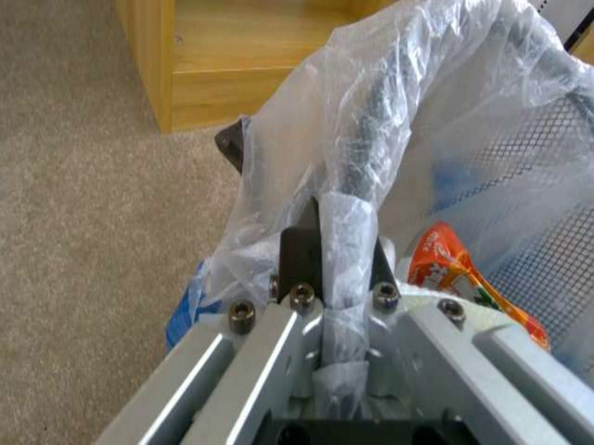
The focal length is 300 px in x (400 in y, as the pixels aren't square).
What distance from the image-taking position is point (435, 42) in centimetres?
13.7

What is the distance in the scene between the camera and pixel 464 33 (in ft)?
0.482

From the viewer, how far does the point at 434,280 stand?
20.4cm
